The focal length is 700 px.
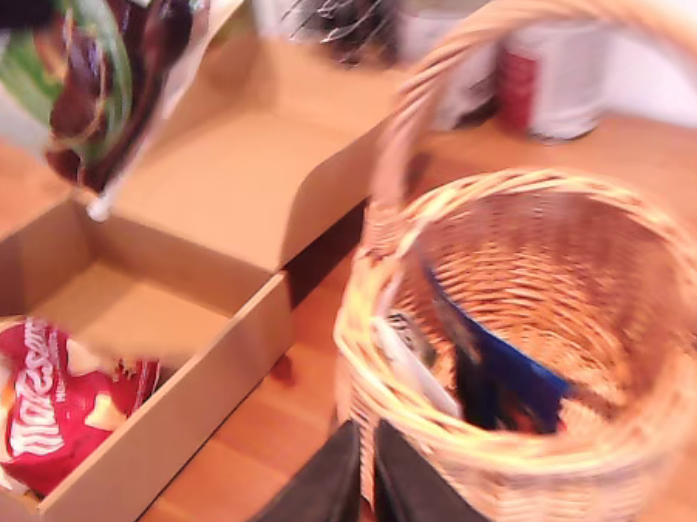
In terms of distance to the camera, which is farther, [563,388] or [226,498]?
[226,498]

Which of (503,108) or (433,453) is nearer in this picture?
(433,453)

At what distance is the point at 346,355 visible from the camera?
32.6 cm

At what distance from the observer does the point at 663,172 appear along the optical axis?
65.0cm

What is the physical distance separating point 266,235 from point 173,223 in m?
0.072

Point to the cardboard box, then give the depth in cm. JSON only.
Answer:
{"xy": [183, 433], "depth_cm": 41.0}

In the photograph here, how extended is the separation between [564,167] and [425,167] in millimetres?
131

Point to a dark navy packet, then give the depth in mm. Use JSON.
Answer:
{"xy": [492, 362], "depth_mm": 310}

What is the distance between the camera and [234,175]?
0.568 meters

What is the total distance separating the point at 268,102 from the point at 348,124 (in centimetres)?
8.9

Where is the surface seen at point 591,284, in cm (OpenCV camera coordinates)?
(15.5, 1.5, 44.5)

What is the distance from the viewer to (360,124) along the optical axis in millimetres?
629

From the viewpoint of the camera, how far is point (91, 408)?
413mm

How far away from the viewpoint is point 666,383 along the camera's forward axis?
0.318 meters

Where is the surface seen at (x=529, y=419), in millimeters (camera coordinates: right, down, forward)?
(81, 71, 310)

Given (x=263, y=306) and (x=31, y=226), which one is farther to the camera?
(x=31, y=226)

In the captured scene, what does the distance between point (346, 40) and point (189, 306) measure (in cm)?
34.0

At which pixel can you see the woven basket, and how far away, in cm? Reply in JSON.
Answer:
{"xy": [592, 501], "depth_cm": 30.8}

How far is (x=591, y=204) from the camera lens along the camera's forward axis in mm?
417

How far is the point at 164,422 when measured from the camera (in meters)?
0.389
